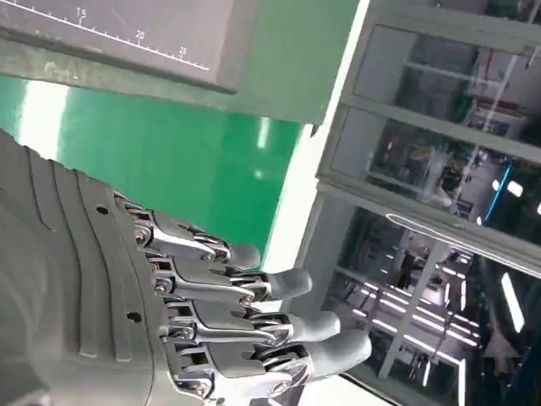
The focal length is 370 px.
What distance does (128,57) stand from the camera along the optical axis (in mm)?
303

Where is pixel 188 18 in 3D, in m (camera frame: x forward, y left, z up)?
(0.336, 0.073, 0.167)

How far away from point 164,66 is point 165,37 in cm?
2.4

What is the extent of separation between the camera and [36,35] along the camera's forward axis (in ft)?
0.80

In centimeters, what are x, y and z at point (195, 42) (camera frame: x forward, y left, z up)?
(35.4, 7.1, 15.3)

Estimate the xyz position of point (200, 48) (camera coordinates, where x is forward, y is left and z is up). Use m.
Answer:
(0.362, 0.067, 0.150)

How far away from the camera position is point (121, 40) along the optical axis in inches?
11.40

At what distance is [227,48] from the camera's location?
0.39 metres

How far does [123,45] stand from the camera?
0.29 metres

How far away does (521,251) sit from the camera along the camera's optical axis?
2083mm

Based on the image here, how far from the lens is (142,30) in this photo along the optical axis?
30.2 cm

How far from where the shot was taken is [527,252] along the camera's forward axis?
2064 mm

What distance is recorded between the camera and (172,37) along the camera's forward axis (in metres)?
0.33
